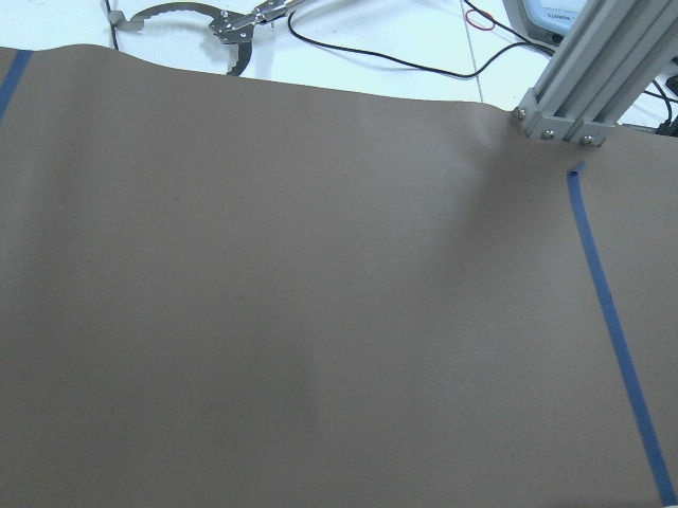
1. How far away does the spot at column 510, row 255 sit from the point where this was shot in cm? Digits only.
32.2
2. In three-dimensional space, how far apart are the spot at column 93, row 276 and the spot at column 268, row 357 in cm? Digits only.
10.5
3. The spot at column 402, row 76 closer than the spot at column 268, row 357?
no
